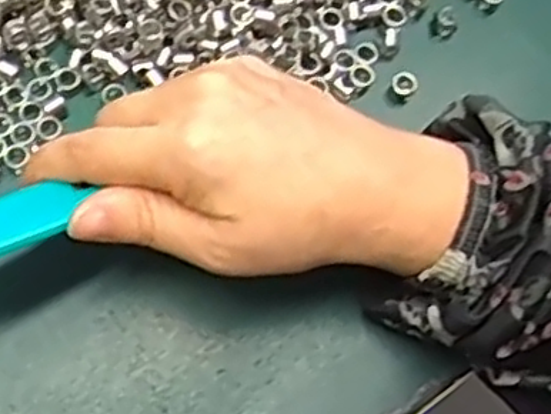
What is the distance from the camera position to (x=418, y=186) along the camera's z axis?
0.985ft

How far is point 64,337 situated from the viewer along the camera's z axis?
0.33m

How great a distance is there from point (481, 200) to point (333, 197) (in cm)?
5.3

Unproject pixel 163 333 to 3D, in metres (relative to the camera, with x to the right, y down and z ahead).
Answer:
(-0.043, 0.049, 0.334)

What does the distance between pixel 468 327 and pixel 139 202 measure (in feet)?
0.39

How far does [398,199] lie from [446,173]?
0.080 ft

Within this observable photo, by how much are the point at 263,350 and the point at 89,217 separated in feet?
0.32

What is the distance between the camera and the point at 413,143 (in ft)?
1.02

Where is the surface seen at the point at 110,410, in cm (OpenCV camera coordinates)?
(-6.2, 7.6, 32.4)

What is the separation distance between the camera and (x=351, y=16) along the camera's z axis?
381 millimetres

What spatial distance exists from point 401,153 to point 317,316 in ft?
0.26

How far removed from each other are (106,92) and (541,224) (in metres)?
0.18

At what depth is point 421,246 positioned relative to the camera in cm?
29.7

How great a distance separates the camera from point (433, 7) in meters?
0.39

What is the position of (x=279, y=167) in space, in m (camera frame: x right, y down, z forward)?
(0.001, -0.013, 0.277)

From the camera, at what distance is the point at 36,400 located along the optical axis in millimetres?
322

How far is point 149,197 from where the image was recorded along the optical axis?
0.28 m

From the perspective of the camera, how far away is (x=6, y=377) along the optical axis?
1.059 ft
